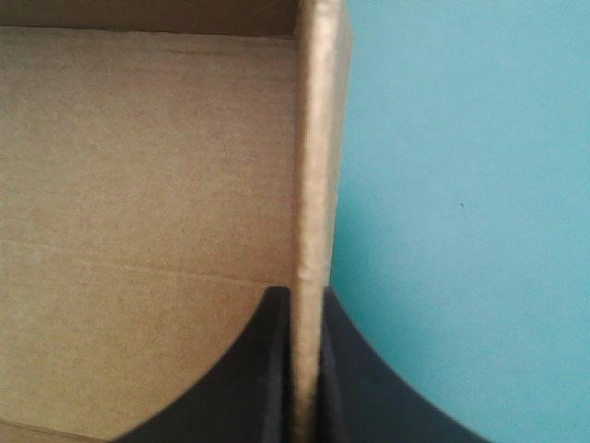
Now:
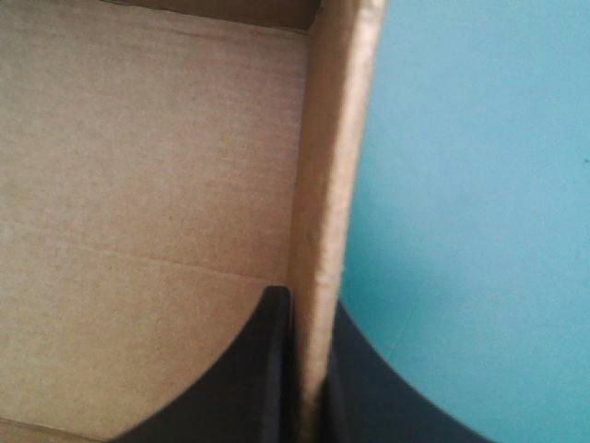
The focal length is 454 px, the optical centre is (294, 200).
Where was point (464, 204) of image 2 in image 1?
[396, 234]
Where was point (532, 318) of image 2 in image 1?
[440, 300]
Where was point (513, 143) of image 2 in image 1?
[422, 199]
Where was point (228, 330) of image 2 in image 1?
hidden
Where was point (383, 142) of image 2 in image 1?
[349, 201]
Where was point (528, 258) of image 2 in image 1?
[435, 265]
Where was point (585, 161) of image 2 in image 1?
[463, 208]
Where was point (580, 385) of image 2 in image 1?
[473, 342]
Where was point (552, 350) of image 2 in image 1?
[454, 320]
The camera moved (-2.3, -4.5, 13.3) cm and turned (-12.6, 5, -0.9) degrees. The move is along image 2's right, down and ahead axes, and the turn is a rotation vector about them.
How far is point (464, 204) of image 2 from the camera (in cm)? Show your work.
Match in image 1: (396, 234)
Lens distortion: small
With the camera's turn undone = (396, 234) rotated by (12.6, -5, 0.9) degrees = (356, 135)
Disparity in x = 356 - 464 = -108 px
Pixels from centre = 356 - 294 = 62 px
Depth = (focal length · move right - pixels from centre · move ahead) / disparity = (454 · (-2.3) - 62 · 13.3) / (-108) = (-1044.2 - 824.6) / (-108) = -1868.8 / (-108) = 17.3 cm
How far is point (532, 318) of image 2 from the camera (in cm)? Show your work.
Match in image 1: (440, 300)
Lens distortion: small
With the camera's turn undone = (440, 300) rotated by (12.6, -5, 0.9) degrees = (394, 199)
Disparity in x = 394 - 532 = -138 px
Pixels from centre = 394 - 294 = 100 px
Depth = (focal length · move right - pixels from centre · move ahead) / disparity = (454 · (-2.3) - 100 · 13.3) / (-138) = (-1044.2 - 1330) / (-138) = -2374.2 / (-138) = 17.2 cm
